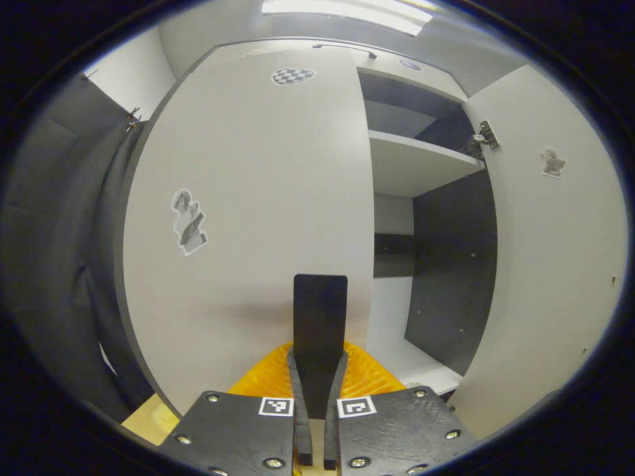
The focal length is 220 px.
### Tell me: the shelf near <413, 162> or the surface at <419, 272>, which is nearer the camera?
the shelf near <413, 162>

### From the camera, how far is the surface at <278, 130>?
roughly 0.202 m

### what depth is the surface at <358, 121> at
roughly 0.210 m

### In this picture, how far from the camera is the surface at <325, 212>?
roughly 0.195 m

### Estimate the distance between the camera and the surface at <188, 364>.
roughly 0.168 m

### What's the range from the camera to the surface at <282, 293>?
roughly 0.183 m

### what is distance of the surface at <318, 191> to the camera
roughly 0.196 m

